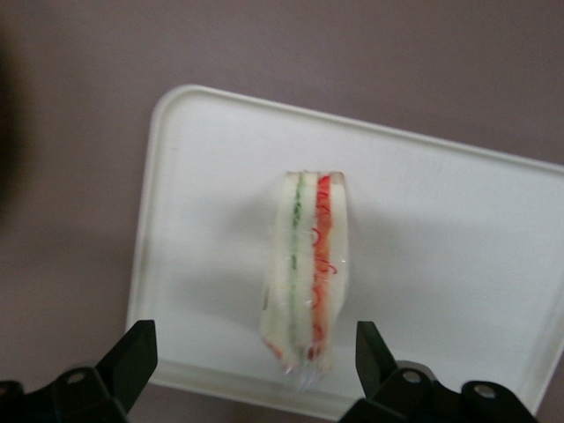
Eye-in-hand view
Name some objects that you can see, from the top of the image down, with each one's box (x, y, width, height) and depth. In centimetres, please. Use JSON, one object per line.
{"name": "white plastic tray", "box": [129, 85, 435, 334], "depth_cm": 28.7}
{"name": "wrapped sandwich", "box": [260, 172, 88, 214], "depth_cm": 25.7}

